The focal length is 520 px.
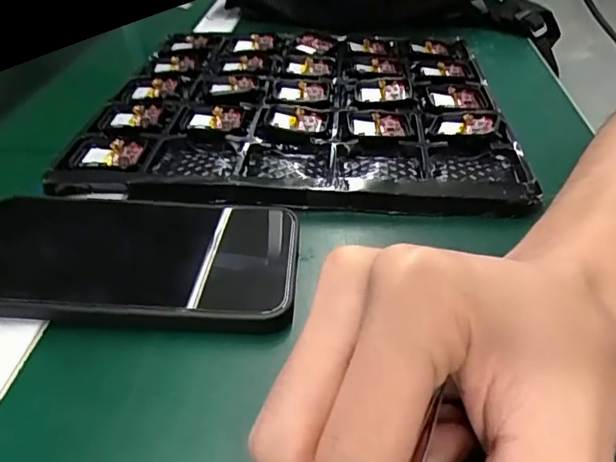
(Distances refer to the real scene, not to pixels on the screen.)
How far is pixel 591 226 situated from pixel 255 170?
7.38 inches

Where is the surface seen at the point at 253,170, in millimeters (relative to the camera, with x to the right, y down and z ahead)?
(-33, -37, 319)

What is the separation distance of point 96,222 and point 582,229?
22.2 cm

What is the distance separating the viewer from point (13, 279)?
0.23m

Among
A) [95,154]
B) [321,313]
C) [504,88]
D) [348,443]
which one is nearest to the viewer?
[348,443]

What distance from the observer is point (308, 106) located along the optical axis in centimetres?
37.3

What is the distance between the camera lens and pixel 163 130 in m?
0.35

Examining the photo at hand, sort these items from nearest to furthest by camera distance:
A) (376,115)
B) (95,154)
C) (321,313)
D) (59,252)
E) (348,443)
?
(348,443)
(321,313)
(59,252)
(95,154)
(376,115)

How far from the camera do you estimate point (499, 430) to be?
129 millimetres

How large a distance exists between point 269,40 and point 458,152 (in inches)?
9.24

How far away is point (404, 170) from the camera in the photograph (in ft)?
1.04

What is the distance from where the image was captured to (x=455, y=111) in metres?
0.36

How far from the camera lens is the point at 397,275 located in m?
0.13

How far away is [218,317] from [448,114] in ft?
0.76

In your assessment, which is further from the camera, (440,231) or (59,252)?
(440,231)

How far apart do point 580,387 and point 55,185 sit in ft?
0.93

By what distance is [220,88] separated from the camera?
39.8 centimetres

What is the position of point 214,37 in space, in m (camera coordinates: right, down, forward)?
(-0.091, -0.187, 0.503)

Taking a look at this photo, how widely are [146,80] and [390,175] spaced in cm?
22.7

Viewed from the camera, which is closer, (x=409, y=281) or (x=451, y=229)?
(x=409, y=281)

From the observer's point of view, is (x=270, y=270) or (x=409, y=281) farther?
(x=270, y=270)

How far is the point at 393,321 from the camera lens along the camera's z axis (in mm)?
124

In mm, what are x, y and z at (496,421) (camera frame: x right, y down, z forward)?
(48, 48, 131)
